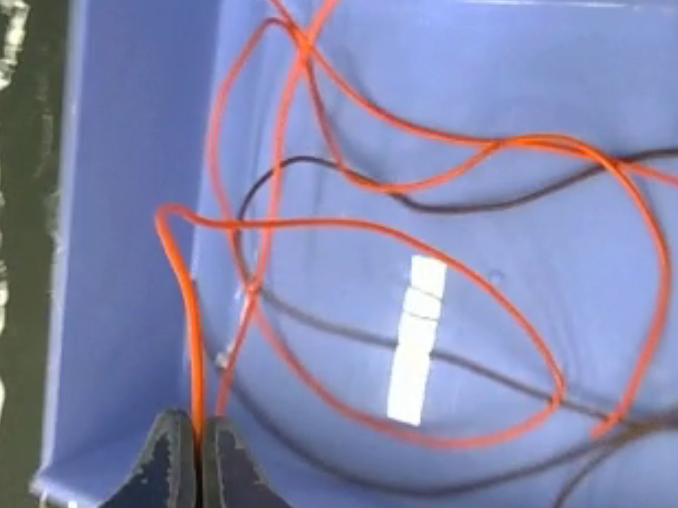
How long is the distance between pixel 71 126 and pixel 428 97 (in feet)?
0.350

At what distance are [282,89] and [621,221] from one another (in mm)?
113

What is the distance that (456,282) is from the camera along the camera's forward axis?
0.270m

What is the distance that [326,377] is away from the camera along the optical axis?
292 mm

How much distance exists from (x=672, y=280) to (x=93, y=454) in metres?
0.182

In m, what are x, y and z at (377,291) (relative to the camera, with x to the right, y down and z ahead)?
(0.012, 0.012, 0.282)

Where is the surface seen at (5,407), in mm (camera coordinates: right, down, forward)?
(-149, 69, 366)

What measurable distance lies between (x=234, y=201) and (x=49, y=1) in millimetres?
120

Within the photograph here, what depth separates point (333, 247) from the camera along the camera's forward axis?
0.942ft

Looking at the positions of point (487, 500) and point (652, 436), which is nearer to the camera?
point (652, 436)

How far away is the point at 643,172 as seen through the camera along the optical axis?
247 millimetres

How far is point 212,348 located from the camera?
311 mm

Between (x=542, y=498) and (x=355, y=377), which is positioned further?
(x=355, y=377)

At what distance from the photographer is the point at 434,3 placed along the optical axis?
26.6 cm

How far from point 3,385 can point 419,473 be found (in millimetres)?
195

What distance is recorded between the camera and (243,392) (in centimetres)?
30.6

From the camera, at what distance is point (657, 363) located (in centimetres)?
24.8

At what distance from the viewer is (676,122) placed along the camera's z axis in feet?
0.795

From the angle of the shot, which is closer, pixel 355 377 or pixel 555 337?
pixel 555 337

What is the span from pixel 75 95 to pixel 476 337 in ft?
0.456

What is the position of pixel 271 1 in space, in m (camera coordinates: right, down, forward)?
(-0.022, -0.079, 0.277)
